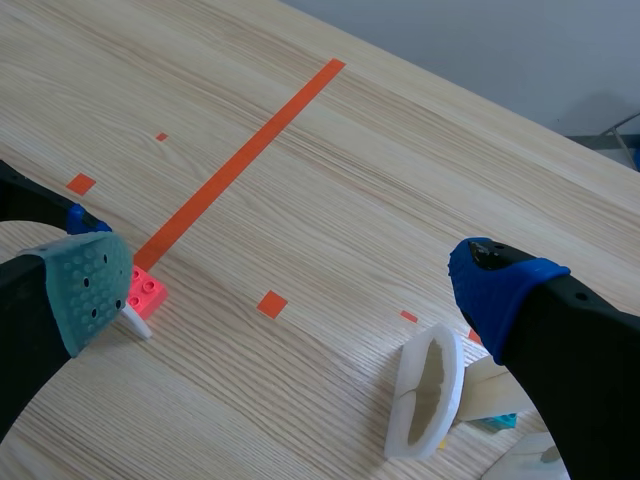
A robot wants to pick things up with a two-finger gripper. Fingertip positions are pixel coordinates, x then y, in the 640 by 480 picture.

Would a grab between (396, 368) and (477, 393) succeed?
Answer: Yes

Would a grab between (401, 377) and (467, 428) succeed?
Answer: Yes

